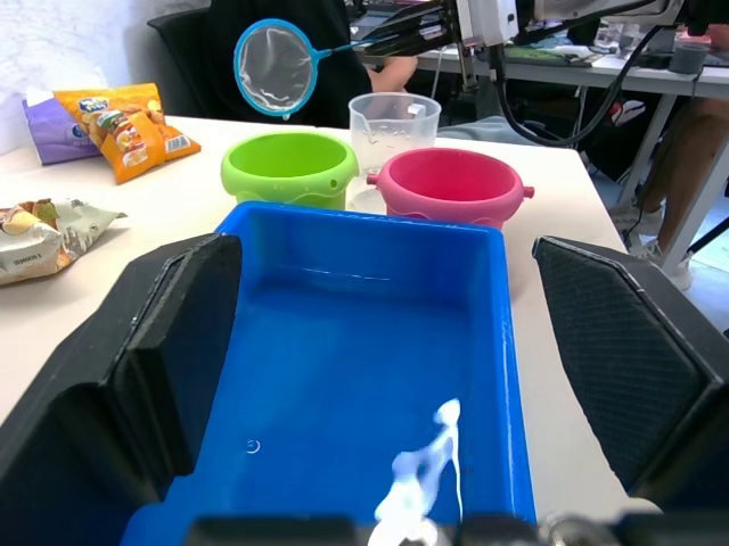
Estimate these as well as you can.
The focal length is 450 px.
how much further back is the surface at <693, 199> compared to the surface at <180, 145>
(in metres) Answer: 0.638 meters
how much further back is the surface at <40, 291> compared to the surface at <629, 433>
(in metres) Answer: 0.308 meters
how much further back is the surface at <374, 385> compared to the surface at <370, 478>
(in metres) Answer: 0.049 meters
From this vantage point, how far off is the surface at <489, 314>, in metres? Answer: 0.255 meters
Find the distance between the surface at <40, 291> and the surface at <693, 199>. (in metres) Answer: 1.514 meters
